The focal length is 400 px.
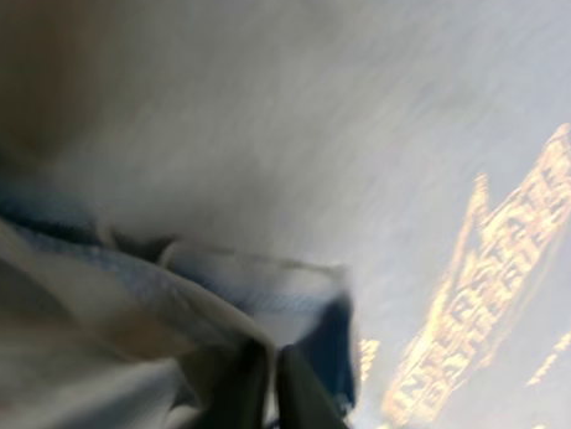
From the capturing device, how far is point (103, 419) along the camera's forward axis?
106 millimetres

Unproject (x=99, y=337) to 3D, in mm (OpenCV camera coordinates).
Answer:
(-45, 30, 95)

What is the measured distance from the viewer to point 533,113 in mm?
126

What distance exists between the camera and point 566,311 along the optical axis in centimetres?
18.2

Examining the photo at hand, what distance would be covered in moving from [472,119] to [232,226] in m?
0.076

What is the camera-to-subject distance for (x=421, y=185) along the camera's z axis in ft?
0.390

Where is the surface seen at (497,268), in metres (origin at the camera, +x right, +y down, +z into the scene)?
(0.078, 0.020, 0.149)

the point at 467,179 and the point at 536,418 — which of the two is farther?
the point at 536,418

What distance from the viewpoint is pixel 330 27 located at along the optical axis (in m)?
0.090

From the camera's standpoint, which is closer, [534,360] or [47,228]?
[47,228]

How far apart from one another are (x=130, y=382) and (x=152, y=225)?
0.045 metres

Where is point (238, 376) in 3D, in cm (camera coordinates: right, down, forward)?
(-0.9, 3.0, 7.4)

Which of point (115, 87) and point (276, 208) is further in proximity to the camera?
point (276, 208)

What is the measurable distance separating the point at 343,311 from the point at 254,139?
63 millimetres

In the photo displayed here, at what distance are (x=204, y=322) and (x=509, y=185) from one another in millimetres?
107

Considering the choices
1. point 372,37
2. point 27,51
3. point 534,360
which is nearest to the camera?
point 27,51

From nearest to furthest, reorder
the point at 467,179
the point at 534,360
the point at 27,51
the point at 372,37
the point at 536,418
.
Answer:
1. the point at 27,51
2. the point at 372,37
3. the point at 467,179
4. the point at 534,360
5. the point at 536,418

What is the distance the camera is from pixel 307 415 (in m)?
0.063

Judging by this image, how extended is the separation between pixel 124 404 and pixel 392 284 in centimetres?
8.6

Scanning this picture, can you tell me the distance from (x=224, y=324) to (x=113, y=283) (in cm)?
3.2

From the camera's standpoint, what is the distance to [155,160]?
0.282 feet

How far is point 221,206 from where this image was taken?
9.6 centimetres

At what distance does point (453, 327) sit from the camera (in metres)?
0.153
